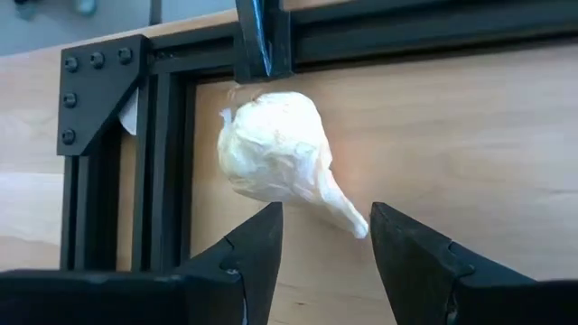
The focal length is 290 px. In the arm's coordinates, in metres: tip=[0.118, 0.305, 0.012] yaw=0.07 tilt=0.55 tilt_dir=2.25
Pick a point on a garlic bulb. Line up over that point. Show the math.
Garlic bulb: at (275, 162)
Spot straight below the gripper: (321, 215)
Gap right in the picture ≈ -0.011 m
Gap up in the picture ≈ 0.019 m
Picture right, in the arm's axes = (cos(yaw), sin(yaw)) = (cos(0.07), sin(0.07)) = (0.998, 0.070)
Picture up, in the arm's axes = (-sin(yaw), cos(yaw)) = (-0.070, 0.998)
Move = gap right × picture right + gap up × picture up = -0.011 × (0.998, 0.070) + 0.019 × (-0.070, 0.998) = (-0.012, 0.018) m
Target = tip + move = (0.118, 0.305) + (-0.012, 0.018) = (0.106, 0.323) m
Length of the move = √((-0.012)² + 0.018²) = 0.022 m
Already lined up (within 0.02 m)? 0.022 ≥ 0.02, so no
